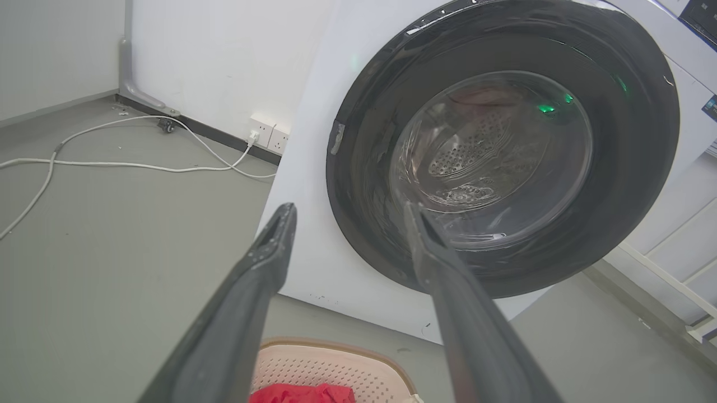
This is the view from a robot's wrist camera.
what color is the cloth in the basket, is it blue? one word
Red

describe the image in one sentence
A gripper's two grey fingers point toward a white front-loading washing machine with a dark round door, with a laundry basket below and white cabling on the grey floor to the left.

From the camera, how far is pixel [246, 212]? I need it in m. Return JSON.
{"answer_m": 0.87}

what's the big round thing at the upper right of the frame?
It's the door of a front-loading washing machine.

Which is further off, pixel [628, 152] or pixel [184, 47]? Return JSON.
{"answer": "pixel [184, 47]"}

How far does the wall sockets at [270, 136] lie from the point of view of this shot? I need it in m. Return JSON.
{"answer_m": 1.11}

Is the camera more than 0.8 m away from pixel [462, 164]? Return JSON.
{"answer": false}

